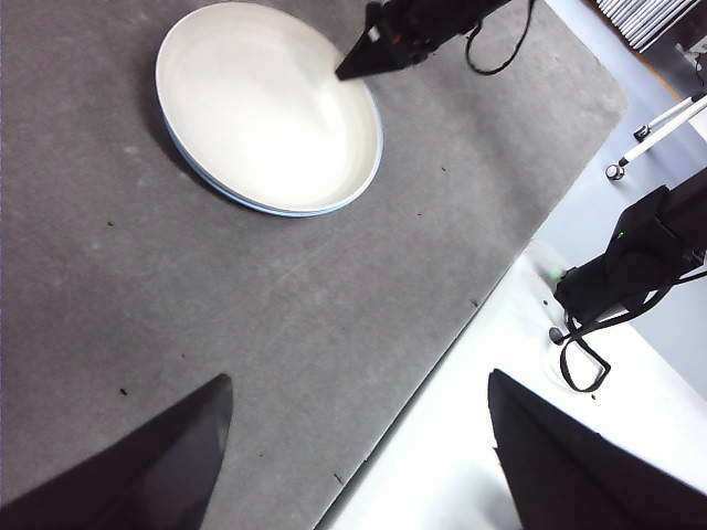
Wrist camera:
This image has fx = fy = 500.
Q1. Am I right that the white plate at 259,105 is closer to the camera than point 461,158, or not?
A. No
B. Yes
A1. B

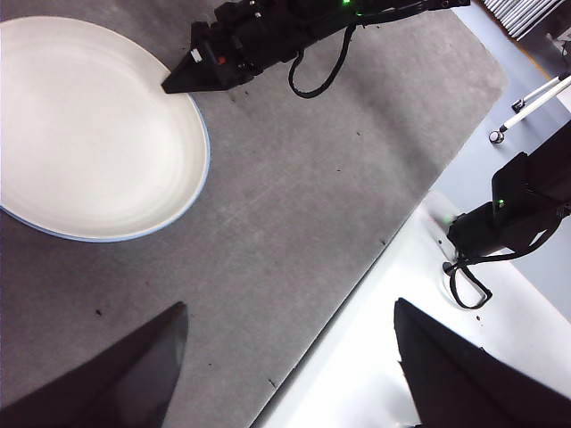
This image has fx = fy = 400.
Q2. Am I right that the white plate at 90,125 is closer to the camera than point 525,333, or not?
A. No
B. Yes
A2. B

